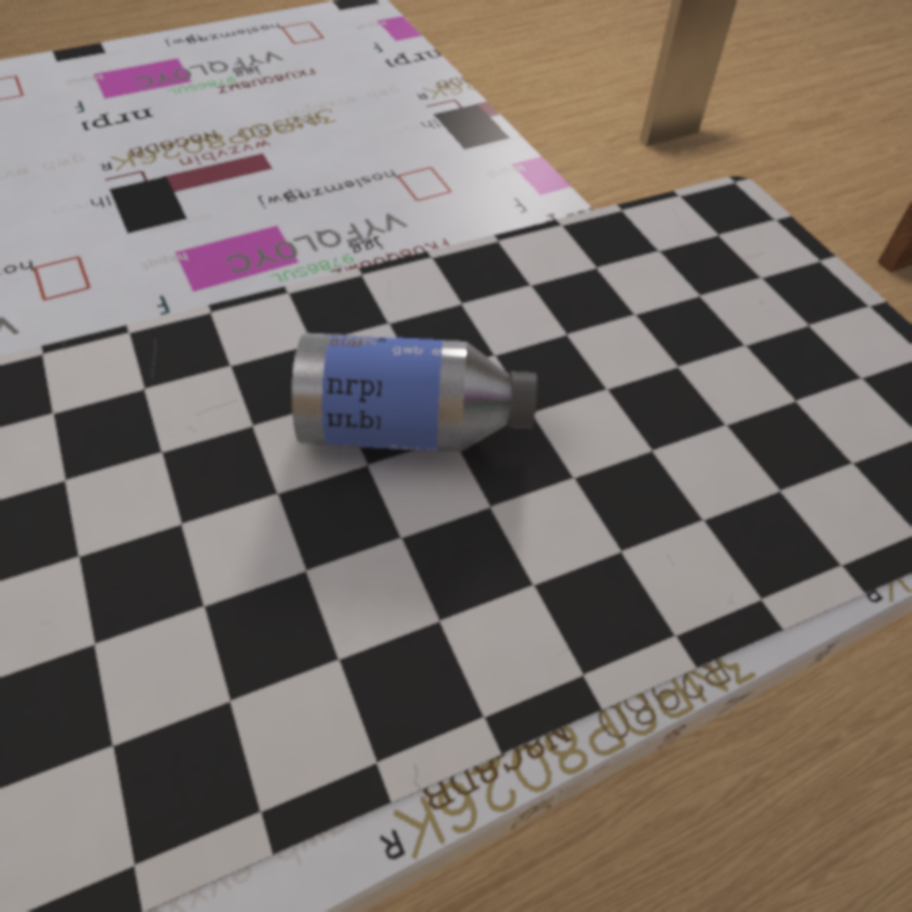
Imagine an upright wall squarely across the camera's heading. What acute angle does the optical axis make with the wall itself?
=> 38°
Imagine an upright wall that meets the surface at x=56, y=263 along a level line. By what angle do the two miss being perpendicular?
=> 0°
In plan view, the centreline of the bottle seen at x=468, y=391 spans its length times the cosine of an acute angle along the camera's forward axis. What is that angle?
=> 90°
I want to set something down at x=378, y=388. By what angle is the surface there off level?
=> 38°
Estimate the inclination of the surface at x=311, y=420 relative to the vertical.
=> 14°
